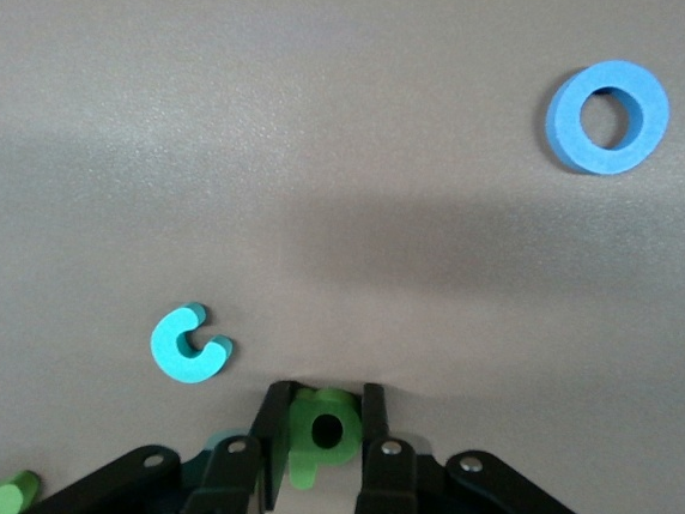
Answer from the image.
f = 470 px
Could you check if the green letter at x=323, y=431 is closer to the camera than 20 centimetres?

yes

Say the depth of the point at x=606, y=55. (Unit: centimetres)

approximately 13.7 centimetres

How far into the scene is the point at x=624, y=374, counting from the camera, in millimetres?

approximately 151 millimetres

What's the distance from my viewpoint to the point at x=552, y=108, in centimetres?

approximately 13.7 centimetres

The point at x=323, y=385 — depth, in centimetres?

approximately 15.8 centimetres

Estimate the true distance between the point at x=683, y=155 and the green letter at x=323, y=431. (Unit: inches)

approximately 5.7 inches

